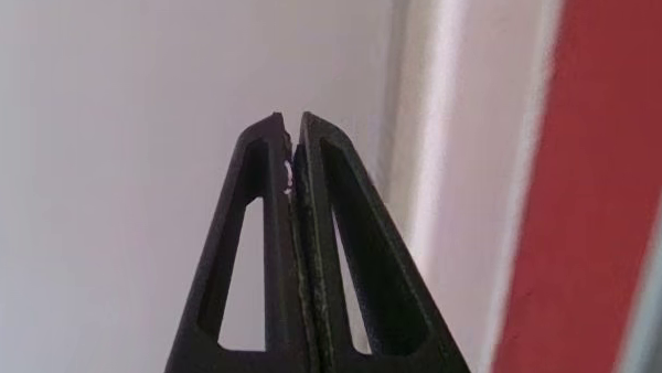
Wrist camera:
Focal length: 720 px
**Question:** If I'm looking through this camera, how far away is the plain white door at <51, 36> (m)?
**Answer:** 0.54 metres.

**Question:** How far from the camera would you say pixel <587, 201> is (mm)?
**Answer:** 620 millimetres.

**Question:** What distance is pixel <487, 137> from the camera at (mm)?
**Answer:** 666 millimetres.

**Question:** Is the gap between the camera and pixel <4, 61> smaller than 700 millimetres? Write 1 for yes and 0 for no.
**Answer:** 1

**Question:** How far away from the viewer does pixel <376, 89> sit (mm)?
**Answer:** 653 millimetres.

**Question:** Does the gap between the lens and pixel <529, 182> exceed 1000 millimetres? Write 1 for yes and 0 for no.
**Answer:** 0

